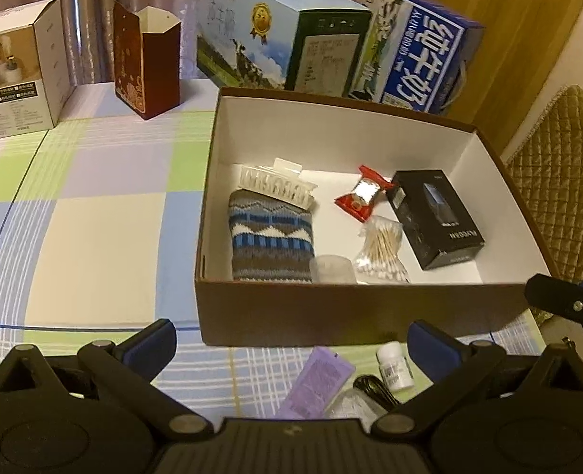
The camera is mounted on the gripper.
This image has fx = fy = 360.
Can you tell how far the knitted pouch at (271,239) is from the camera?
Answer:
36 cm
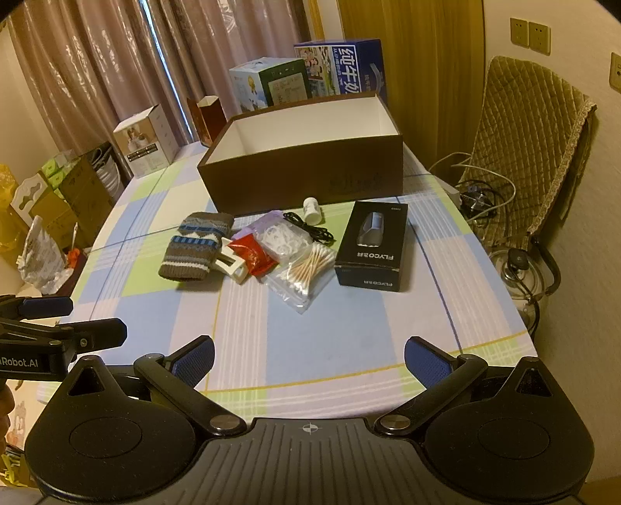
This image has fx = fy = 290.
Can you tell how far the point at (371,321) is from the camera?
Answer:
33 cm
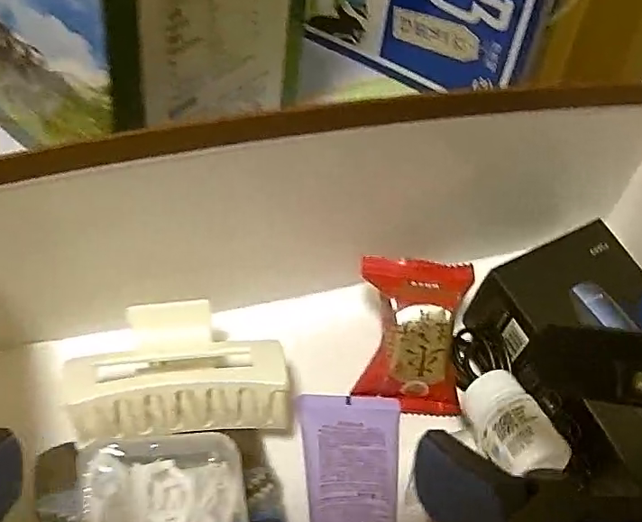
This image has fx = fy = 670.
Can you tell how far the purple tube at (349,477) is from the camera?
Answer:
26 cm
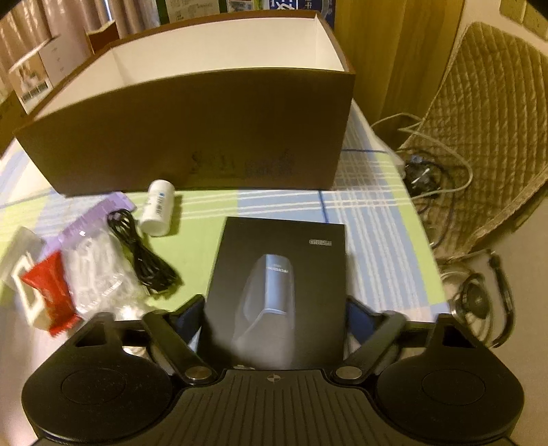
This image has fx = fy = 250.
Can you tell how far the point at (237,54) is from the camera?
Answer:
32 cm
